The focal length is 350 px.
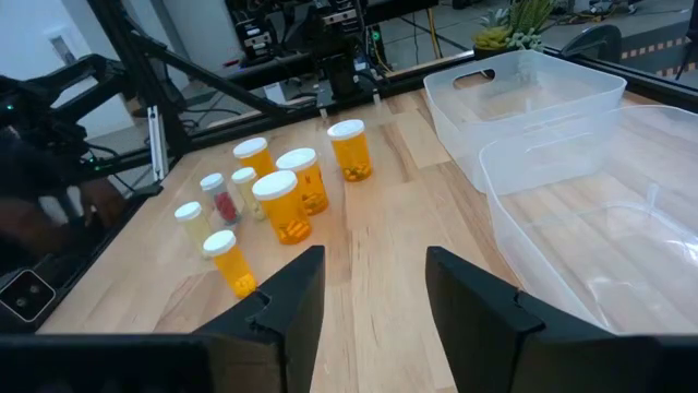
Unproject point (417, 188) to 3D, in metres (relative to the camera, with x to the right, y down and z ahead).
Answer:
(0.080, -0.012, 0.399)

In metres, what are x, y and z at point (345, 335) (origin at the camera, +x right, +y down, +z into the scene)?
(-0.001, 0.101, 0.262)

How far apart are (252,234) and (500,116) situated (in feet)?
1.198

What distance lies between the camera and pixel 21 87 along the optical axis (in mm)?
651

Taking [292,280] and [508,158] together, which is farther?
[508,158]

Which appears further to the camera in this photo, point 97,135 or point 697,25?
point 697,25

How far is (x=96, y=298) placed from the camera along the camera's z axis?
381mm

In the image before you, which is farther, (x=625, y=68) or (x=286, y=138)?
(x=286, y=138)

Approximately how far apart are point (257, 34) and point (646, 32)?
148.06 inches

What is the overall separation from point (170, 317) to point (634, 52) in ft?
11.468

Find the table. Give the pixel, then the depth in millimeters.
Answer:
(374,268), 312 millimeters

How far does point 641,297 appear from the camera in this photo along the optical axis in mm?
224

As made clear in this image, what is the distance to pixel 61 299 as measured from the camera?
39.3cm

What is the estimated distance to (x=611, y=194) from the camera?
0.309m

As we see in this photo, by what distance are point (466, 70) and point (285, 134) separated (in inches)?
13.53

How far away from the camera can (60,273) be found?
417mm

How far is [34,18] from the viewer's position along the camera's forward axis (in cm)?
322.2

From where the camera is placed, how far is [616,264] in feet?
0.818
